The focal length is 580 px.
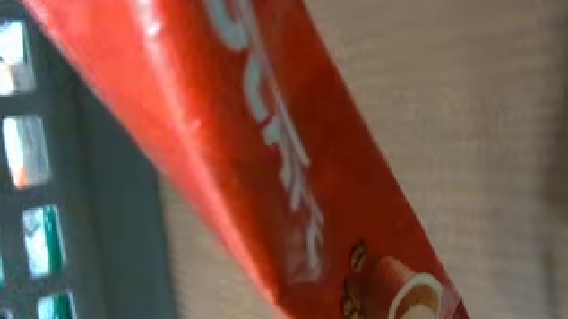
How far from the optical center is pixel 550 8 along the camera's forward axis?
10.5 centimetres

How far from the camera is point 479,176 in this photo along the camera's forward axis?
126 mm

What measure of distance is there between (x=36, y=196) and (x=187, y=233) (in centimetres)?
5.9

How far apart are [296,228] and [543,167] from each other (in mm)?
68

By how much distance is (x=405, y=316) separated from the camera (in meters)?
0.077

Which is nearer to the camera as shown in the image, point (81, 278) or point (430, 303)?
point (430, 303)

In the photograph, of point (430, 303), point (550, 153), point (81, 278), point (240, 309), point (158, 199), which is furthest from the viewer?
point (158, 199)

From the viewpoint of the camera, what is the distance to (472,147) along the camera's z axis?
126mm

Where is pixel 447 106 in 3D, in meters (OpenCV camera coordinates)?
(0.038, -0.012, 0.131)

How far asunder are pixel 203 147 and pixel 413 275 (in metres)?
0.035

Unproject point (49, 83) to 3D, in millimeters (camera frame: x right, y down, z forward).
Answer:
(-91, -30, 253)

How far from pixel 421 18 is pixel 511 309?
0.229ft

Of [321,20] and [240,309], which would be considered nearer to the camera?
[321,20]

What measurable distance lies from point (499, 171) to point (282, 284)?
0.236 ft

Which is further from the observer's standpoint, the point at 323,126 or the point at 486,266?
the point at 486,266

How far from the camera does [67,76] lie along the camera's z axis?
26.0 cm

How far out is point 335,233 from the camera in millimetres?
71

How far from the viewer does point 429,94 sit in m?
0.135

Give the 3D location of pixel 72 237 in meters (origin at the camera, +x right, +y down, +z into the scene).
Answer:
(-0.085, 0.032, 0.259)

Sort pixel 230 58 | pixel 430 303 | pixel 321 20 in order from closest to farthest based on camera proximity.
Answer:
pixel 230 58 → pixel 430 303 → pixel 321 20

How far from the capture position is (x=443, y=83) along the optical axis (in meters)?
0.131

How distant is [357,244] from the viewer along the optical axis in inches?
2.88

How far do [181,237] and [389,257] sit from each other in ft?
0.673
